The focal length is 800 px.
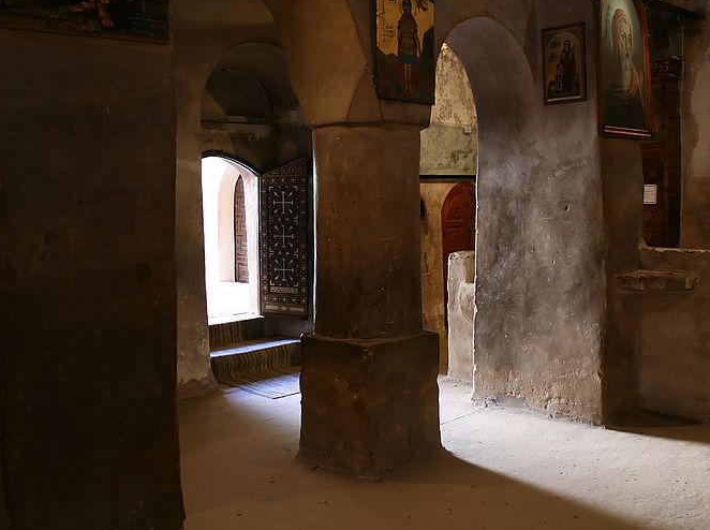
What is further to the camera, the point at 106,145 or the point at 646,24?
the point at 646,24

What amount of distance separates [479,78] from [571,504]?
367 centimetres

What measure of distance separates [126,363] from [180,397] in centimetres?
433

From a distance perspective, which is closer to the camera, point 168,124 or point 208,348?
point 168,124

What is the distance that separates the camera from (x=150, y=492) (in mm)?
3314

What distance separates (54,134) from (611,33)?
478 cm

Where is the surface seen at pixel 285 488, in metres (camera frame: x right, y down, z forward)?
(-0.43, 1.40, 5.02)

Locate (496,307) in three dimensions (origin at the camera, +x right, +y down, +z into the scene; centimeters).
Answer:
(123, 37, 689)

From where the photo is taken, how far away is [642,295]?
656 centimetres

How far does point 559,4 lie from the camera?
631 cm

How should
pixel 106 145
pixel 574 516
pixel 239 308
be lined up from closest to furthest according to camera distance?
pixel 106 145
pixel 574 516
pixel 239 308

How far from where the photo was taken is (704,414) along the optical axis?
631 centimetres

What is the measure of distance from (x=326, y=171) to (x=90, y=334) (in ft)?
8.14

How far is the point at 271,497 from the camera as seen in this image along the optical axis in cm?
488

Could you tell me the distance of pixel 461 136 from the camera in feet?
34.5

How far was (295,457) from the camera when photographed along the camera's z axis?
5.59m

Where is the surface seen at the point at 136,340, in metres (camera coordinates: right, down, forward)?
(-0.89, 0.31, 3.26)

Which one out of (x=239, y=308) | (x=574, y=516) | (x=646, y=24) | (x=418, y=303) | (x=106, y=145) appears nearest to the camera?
(x=106, y=145)

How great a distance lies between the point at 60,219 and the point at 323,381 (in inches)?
103

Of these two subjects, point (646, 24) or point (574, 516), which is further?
point (646, 24)

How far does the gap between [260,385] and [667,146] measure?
6.94 meters

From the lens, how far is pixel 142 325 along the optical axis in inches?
129

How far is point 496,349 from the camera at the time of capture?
6903mm
